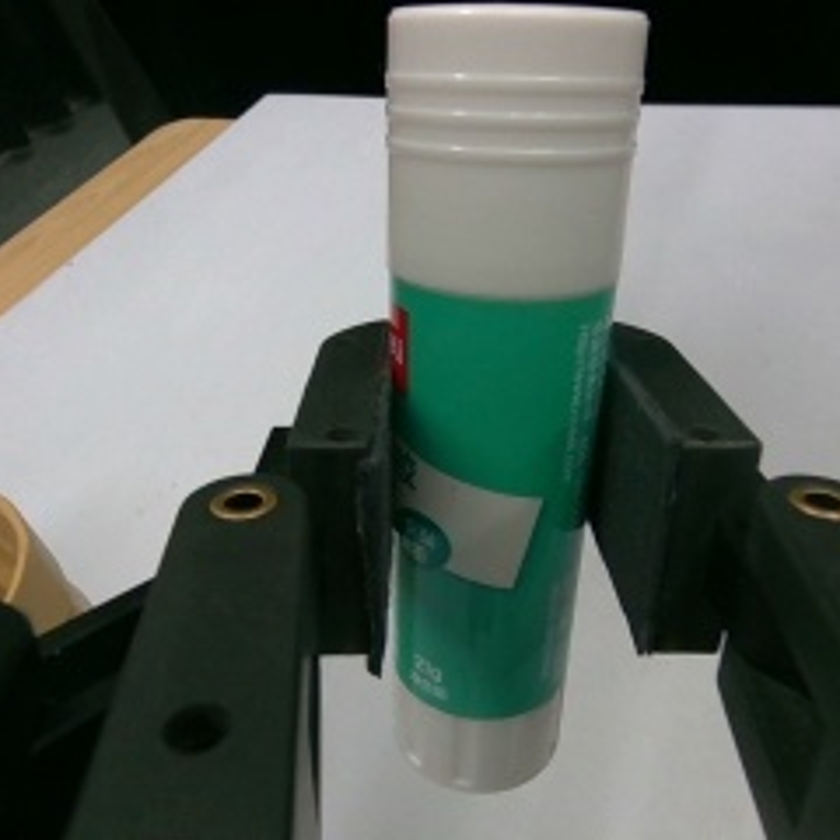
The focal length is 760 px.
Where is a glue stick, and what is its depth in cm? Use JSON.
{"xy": [512, 78], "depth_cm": 7.5}
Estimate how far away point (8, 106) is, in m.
2.213
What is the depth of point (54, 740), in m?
0.065
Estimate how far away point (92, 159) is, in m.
2.198
